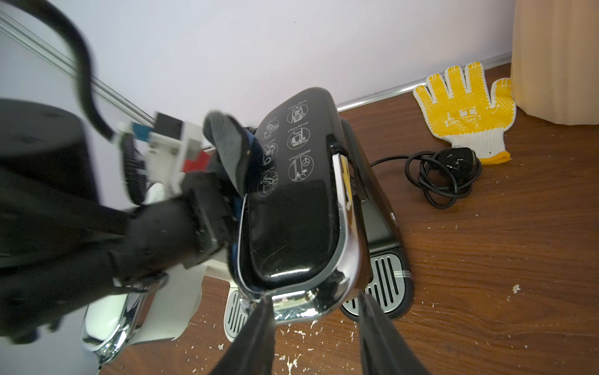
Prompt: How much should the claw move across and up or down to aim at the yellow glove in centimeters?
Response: right by 27.1 centimeters and up by 2.5 centimeters

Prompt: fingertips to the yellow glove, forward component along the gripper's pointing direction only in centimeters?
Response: approximately 30.9 centimeters

